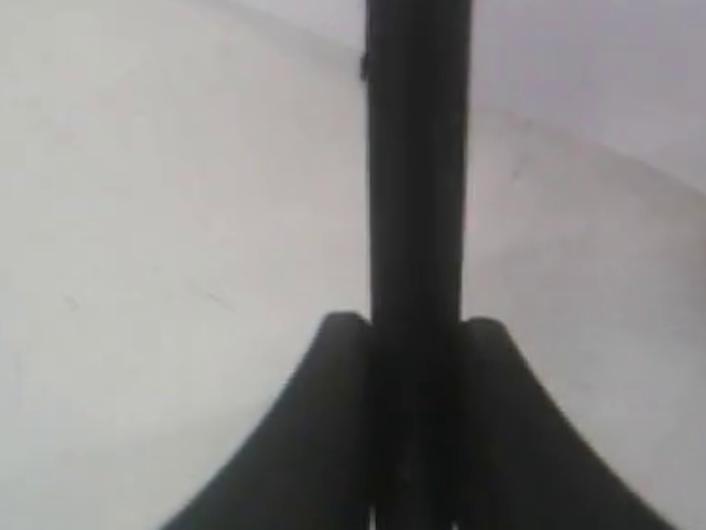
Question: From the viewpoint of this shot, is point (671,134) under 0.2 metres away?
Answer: Yes

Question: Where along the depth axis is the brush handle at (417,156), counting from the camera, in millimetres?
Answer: 98 millimetres

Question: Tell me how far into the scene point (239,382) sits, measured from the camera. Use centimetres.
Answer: 15.8 centimetres

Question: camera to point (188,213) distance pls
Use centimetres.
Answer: 14.1 centimetres

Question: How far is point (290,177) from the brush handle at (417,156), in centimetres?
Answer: 4.3 centimetres

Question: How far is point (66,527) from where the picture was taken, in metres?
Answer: 0.175 metres

